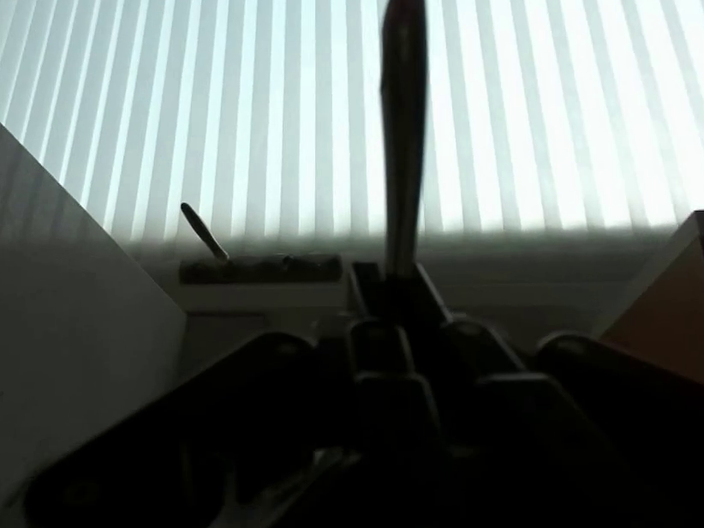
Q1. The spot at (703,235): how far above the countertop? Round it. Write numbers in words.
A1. forty-nine centimetres

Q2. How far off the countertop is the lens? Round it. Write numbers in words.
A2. twenty-six centimetres

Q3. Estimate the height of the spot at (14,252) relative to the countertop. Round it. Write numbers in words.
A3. zero centimetres

